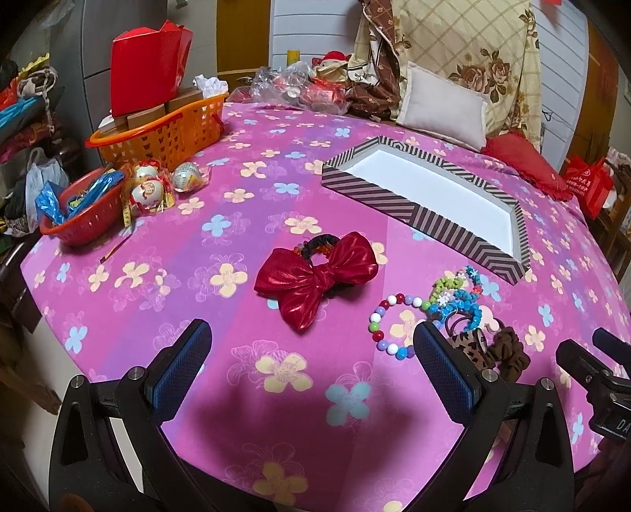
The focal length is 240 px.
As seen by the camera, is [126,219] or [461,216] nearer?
[126,219]

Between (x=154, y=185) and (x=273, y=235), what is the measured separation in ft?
0.67

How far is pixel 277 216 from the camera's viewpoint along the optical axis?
0.31m

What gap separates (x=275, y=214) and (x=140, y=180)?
226 millimetres

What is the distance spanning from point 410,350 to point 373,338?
0.117ft

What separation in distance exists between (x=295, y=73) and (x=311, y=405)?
1.11 metres

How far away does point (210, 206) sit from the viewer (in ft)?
1.05

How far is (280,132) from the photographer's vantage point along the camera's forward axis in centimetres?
52.8

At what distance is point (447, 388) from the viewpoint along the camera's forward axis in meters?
0.07

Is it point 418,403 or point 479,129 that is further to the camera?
point 479,129

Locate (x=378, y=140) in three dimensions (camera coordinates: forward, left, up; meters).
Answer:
(0.463, -0.142, 0.252)

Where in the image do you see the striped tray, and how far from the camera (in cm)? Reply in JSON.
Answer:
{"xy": [418, 209], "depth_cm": 28.4}

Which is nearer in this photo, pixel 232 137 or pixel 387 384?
pixel 387 384

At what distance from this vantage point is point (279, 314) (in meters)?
0.21

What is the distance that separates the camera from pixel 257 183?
36.4 centimetres

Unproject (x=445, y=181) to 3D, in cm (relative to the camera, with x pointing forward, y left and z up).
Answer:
(41.9, -26.7, 15.3)

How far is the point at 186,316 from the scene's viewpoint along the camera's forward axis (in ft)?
0.67

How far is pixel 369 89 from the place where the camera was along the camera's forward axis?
31.08 inches
